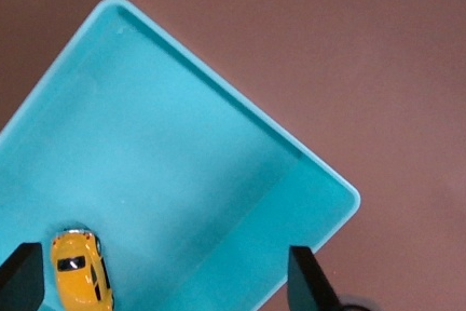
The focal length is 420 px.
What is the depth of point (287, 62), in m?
0.379
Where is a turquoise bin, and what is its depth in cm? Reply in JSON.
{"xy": [133, 144], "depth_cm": 38.8}
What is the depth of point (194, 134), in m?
0.390
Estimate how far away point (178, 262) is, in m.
0.424
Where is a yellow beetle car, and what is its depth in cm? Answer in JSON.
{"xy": [82, 280], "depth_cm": 38.2}
